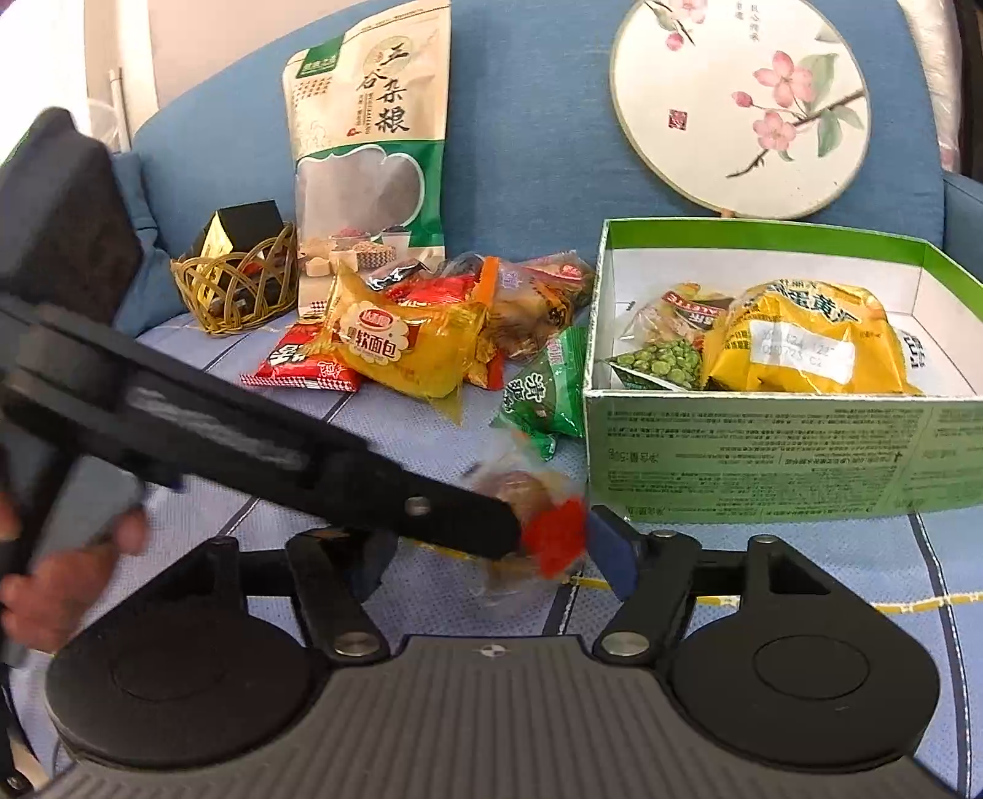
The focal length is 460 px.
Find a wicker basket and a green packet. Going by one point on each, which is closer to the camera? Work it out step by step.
Wicker basket: pixel (236, 289), depth ≈ 36.8 cm
Green packet: pixel (544, 393), depth ≈ 21.1 cm
Comparison: 21.1 < 36.8
Closer: green packet
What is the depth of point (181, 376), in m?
0.06
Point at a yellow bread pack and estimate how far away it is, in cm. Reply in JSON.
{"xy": [393, 344], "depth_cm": 23.7}
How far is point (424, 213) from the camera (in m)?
0.35
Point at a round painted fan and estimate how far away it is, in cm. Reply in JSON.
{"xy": [740, 104], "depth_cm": 24.4}
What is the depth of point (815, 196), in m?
0.25
